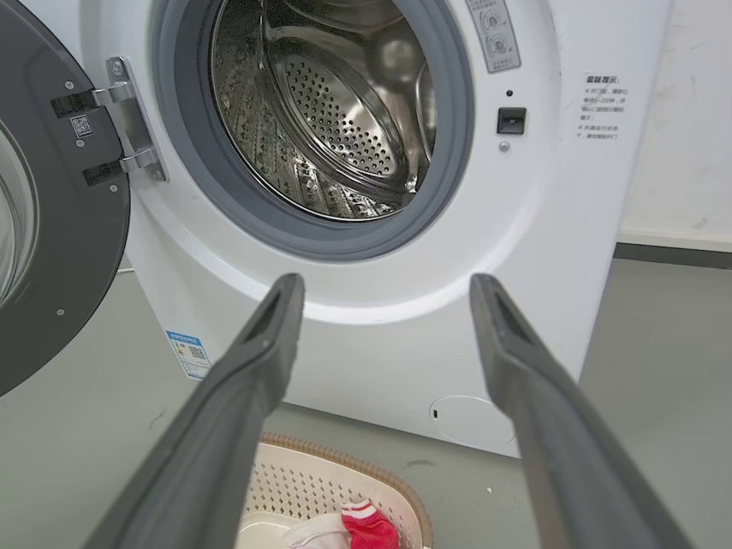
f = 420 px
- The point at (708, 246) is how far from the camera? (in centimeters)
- approximately 88 centimeters
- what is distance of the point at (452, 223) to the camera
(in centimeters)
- approximately 42 centimeters
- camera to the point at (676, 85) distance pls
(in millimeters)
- approximately 758 millimeters
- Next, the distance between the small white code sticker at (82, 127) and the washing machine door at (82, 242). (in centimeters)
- approximately 12 centimeters
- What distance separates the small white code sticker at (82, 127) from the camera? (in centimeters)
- approximately 44 centimeters
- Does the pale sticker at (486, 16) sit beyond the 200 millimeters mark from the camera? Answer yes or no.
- yes
